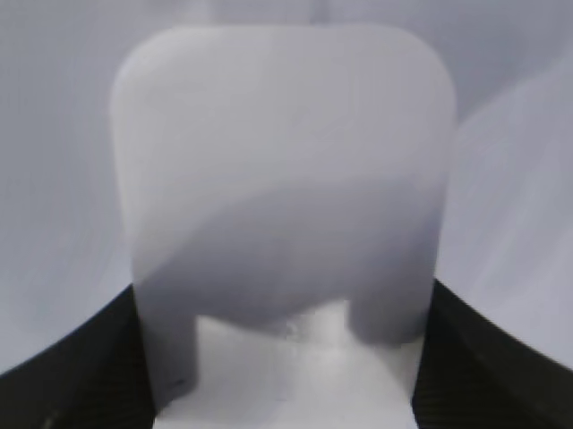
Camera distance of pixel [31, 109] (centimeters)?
16.0 cm
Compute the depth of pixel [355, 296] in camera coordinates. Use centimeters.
9.4 cm
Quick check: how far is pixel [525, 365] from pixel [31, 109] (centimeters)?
16.9 cm
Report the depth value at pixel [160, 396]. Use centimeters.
10.2 cm
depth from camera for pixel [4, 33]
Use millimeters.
151 mm
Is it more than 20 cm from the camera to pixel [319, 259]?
nope
